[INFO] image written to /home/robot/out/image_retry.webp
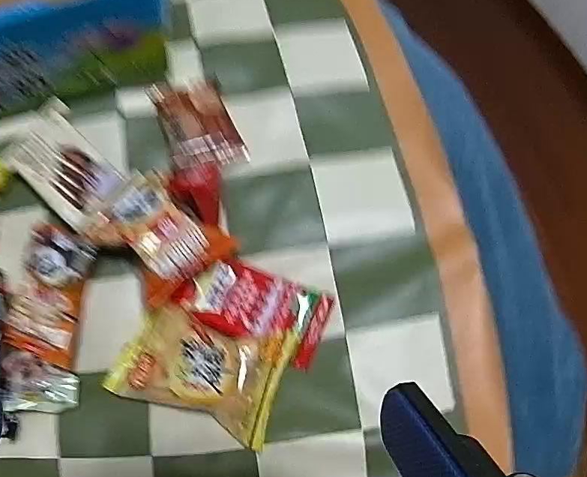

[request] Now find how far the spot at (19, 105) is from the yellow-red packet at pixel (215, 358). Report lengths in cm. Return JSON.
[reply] {"estimate_cm": 28.6}
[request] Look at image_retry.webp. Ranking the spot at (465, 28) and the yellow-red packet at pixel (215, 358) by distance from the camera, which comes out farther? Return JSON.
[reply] {"estimate": "spot at (465, 28)"}
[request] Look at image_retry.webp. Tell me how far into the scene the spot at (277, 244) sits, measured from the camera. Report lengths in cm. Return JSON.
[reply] {"estimate_cm": 35.3}
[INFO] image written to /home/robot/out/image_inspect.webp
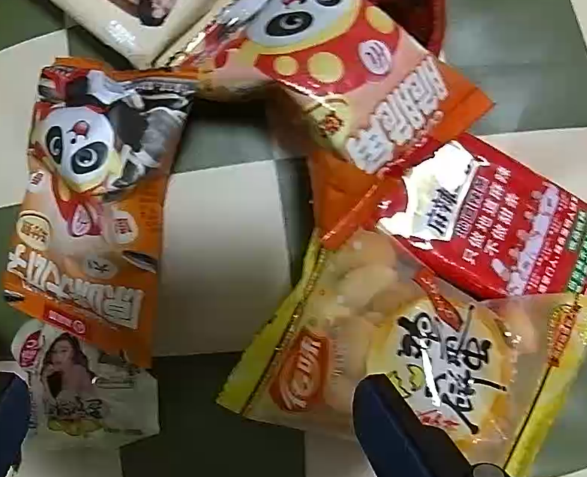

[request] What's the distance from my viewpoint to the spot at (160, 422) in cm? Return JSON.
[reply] {"estimate_cm": 17.0}
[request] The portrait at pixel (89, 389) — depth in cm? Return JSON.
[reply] {"estimate_cm": 16.1}
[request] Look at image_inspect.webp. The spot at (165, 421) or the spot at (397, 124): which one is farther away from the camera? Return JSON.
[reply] {"estimate": "spot at (165, 421)"}
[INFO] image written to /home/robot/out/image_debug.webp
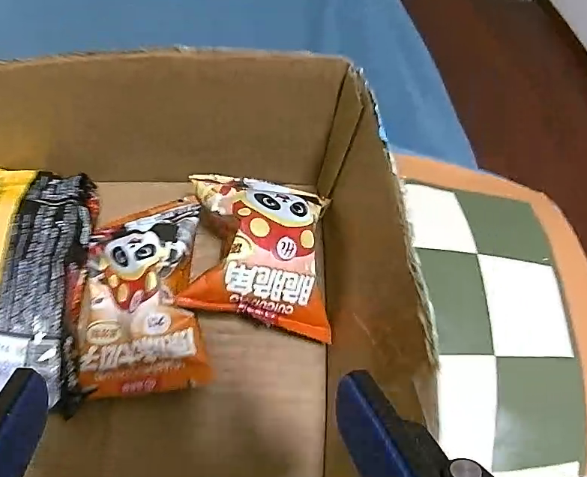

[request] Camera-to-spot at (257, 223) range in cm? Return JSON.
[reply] {"estimate_cm": 23.2}
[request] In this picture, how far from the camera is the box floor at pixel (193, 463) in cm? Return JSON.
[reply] {"estimate_cm": 21.4}
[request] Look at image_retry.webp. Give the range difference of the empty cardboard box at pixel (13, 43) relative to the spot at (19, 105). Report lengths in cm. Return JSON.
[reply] {"estimate_cm": -6.1}
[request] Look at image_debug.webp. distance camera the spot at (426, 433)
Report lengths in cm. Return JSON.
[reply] {"estimate_cm": 8.9}
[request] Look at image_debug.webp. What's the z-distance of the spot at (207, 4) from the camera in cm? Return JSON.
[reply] {"estimate_cm": 84.2}
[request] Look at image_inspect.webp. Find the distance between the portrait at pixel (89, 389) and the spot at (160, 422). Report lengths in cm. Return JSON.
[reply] {"estimate_cm": 3.1}
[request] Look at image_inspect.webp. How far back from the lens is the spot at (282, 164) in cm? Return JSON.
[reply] {"estimate_cm": 17.3}
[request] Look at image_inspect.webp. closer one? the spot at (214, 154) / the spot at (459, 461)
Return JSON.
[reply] {"estimate": "spot at (459, 461)"}
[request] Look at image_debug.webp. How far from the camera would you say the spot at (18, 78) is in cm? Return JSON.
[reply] {"estimate_cm": 20.8}
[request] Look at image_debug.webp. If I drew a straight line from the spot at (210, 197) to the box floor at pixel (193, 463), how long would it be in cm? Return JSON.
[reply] {"estimate_cm": 14.1}
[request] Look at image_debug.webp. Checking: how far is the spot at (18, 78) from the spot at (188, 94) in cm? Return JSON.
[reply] {"estimate_cm": 9.5}
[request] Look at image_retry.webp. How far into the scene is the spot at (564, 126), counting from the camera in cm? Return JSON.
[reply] {"estimate_cm": 141.8}
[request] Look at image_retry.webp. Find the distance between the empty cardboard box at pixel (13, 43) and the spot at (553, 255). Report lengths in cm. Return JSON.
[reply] {"estimate_cm": 137.8}
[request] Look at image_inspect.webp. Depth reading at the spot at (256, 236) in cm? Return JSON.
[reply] {"estimate_cm": 17.2}
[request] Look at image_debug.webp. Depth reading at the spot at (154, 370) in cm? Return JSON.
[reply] {"estimate_cm": 21.7}
